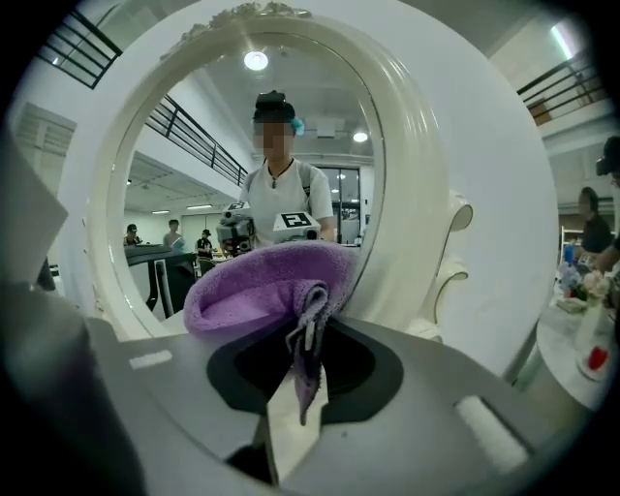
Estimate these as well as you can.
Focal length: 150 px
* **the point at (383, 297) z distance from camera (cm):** 12.0
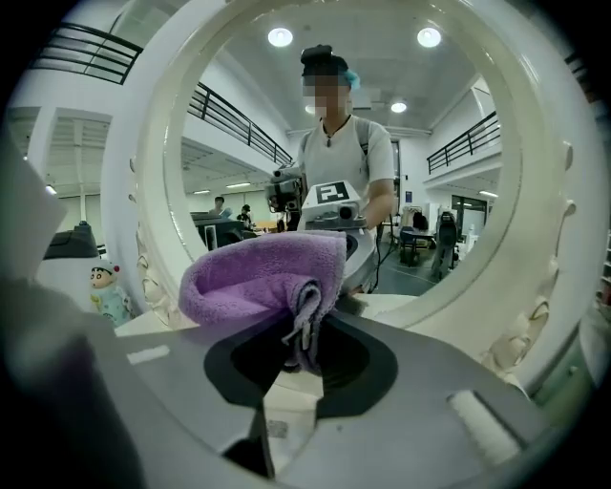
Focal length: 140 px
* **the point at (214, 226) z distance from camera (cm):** 72.8
